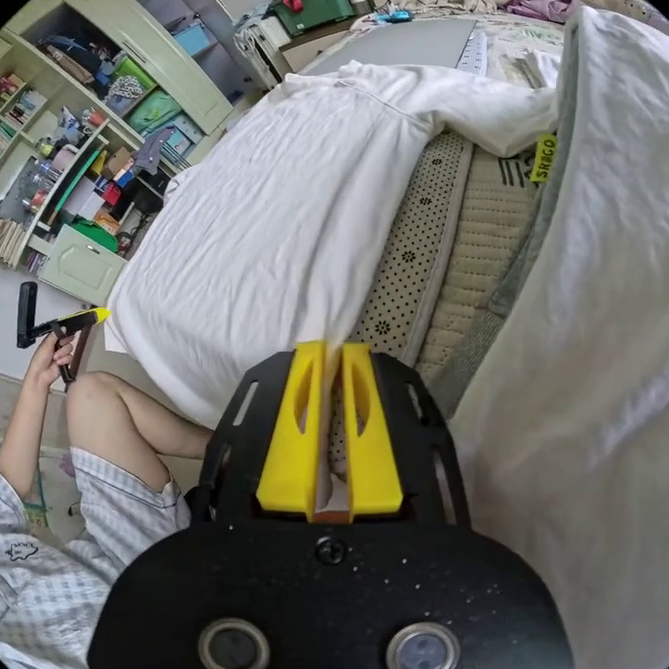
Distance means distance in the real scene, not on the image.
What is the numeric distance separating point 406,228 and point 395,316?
8.6cm

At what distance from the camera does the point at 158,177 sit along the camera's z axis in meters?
1.55

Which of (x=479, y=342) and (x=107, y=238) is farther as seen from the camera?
(x=107, y=238)

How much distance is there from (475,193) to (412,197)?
0.200 ft

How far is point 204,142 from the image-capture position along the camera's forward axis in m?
1.81

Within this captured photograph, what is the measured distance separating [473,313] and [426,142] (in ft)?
0.69

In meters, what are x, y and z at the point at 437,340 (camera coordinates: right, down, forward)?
(0.075, 0.004, 0.181)

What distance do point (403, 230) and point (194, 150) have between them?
2.52 m

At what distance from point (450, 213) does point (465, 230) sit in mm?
23

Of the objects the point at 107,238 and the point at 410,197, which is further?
the point at 107,238

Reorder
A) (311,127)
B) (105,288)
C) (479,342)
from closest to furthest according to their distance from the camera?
(479,342), (311,127), (105,288)

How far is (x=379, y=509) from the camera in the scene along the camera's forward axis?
0.05 m

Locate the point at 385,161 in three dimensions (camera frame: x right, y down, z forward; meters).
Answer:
(0.054, -0.183, 0.241)

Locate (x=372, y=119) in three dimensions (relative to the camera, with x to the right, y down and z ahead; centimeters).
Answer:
(5.1, -29.0, 28.5)

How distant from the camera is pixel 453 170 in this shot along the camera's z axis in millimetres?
220

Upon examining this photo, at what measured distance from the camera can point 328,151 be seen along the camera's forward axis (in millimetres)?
290

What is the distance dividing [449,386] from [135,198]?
2801mm

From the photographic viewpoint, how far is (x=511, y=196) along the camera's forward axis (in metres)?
0.19

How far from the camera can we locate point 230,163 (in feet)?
1.34

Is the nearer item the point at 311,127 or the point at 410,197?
the point at 410,197

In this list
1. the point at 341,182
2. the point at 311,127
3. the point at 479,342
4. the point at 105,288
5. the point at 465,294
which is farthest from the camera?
the point at 105,288

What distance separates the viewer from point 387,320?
0.640 ft

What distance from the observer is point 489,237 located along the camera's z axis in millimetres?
190
